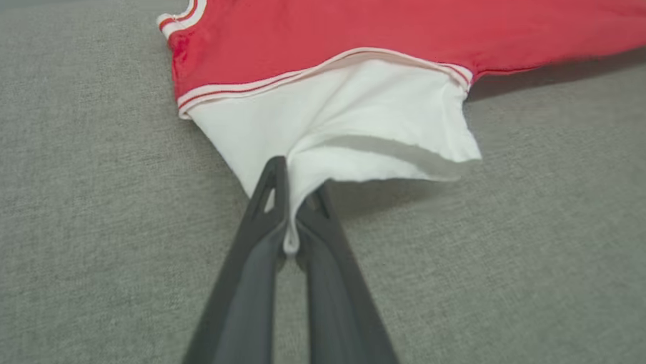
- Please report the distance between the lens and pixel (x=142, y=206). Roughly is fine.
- The depth at pixel (x=142, y=206) is 0.16 meters.
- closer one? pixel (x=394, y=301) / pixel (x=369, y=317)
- Between pixel (x=394, y=301) and pixel (x=369, y=317), the one that comes first in depth is pixel (x=369, y=317).
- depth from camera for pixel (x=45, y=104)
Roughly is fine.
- In this image, the depth of pixel (x=45, y=104) is roughly 0.18 meters.
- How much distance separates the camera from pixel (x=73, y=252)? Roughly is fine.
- The distance from the camera to pixel (x=73, y=252) is 0.14 meters.
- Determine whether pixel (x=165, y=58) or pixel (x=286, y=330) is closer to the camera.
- The nearer to the camera, of pixel (x=165, y=58) and pixel (x=286, y=330), is pixel (x=286, y=330).
